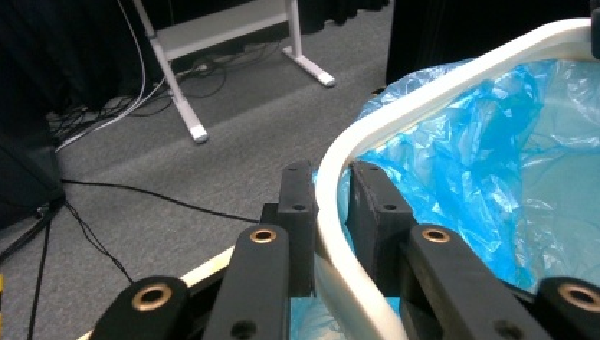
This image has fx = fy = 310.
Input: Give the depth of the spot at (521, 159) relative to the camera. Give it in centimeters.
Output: 17.3cm
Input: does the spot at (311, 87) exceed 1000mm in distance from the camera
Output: yes
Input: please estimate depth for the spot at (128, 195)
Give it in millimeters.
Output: 1309mm
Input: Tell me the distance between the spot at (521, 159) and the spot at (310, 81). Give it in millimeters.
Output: 1650mm
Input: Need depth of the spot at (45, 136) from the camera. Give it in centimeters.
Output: 144.9cm
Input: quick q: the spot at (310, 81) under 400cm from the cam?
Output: yes
